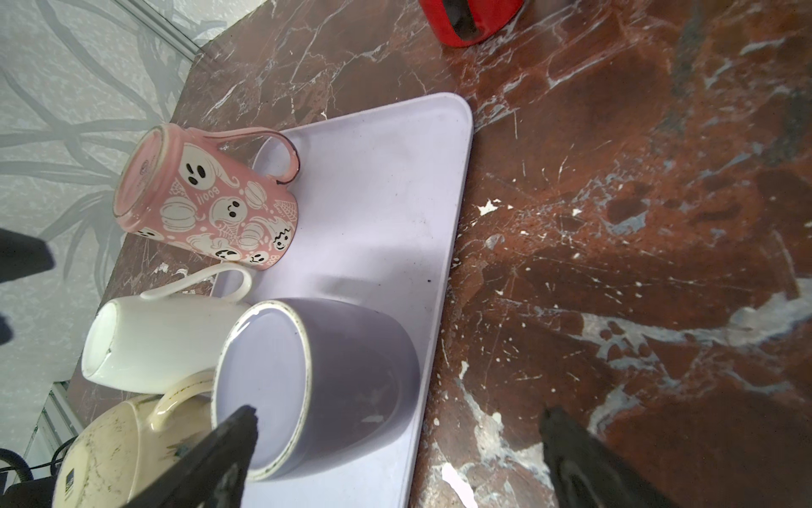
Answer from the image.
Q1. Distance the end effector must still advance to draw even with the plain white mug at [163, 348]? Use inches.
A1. 4.0 in.

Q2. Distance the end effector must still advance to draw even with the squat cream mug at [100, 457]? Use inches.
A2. 2.3 in.

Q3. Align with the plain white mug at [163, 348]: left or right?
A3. Left.

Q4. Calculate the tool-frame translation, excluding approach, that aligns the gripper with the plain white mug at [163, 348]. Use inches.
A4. Left by 6.8 in, then down by 2.6 in.

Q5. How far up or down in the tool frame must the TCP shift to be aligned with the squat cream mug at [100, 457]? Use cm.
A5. Down by 11.7 cm.

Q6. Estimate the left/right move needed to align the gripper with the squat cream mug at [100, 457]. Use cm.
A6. Left by 20.1 cm.

